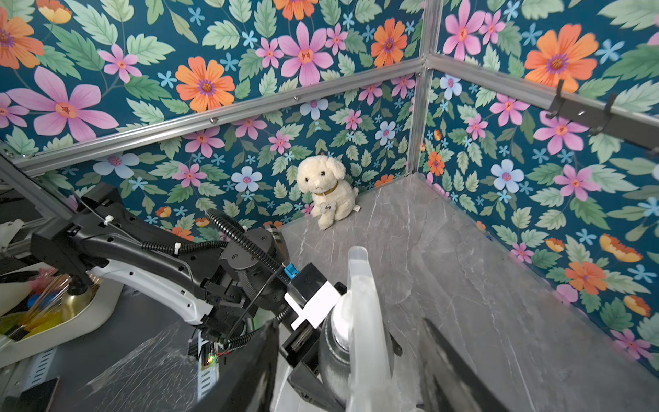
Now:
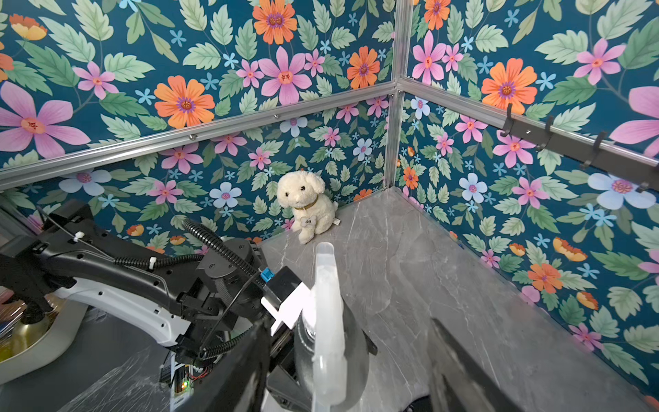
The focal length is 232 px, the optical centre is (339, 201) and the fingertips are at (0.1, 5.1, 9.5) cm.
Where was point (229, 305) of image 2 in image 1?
[252, 299]
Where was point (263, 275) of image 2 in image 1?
[286, 270]
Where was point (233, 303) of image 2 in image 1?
[256, 298]
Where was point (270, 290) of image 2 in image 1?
[294, 288]
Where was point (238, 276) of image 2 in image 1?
[261, 269]
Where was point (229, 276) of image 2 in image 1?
[251, 268]
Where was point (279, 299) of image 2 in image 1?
[304, 298]
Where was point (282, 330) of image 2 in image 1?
[305, 325]
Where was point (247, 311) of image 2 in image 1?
[270, 303]
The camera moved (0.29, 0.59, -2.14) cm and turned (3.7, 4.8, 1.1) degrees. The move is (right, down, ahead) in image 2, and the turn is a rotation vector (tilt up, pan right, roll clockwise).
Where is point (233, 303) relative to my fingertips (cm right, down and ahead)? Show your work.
Match in image 1: (256, 298)
Lens distortion: small, but non-square pixels can throw off triangulation
Depth ≈ 30.4 cm
Right of the camera ≈ -14.1 cm
Down from the camera ≈ 12.6 cm
From the fingertips = (right, down, depth) - fingertips = (-14.1, 12.6, 30.4) - (0.1, 5.1, 9.5) = (-14.2, 7.5, 20.9) cm
Between the fingers? no
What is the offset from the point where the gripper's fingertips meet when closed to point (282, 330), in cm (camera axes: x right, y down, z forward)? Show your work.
Match in image 1: (305, 325)
Lens distortion: small
Corrected for the turn = (305, 325) rotated by (-3.7, -4.8, -1.1) degrees = (286, 348)
Parallax in y = 348 - 330 = 18 px
Pixels from centre = 348 - 201 = 147 px
Depth = (focal length × move down - pixels from centre × move ahead) / parallax = (232 × 0.59 - 147 × (-2.14)) / 18 = (136.88 - (-314.58)) / 18 = 451.46 / 18 = 25.1 cm
Right of the camera ≈ -6.2 cm
Down from the camera ≈ 13.2 cm
From the fingertips = (right, down, depth) - fingertips = (-6.2, 13.2, 25.1) - (0.1, 5.1, 9.5) = (-6.3, 8.1, 15.6) cm
Between the fingers? no
